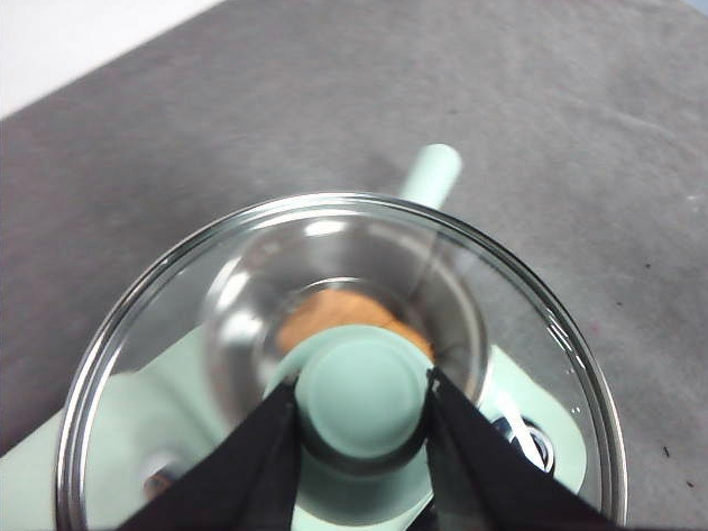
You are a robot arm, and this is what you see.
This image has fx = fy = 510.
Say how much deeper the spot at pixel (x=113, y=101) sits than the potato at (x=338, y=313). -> 314 mm
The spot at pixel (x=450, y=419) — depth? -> 95 mm
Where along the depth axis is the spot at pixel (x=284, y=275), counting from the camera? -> 185 mm
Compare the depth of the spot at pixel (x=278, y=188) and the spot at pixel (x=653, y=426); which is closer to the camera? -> the spot at pixel (x=653, y=426)
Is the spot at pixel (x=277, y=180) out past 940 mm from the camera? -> no
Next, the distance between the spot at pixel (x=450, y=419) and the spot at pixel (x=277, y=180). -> 410 mm
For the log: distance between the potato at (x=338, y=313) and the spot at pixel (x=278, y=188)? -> 303 mm
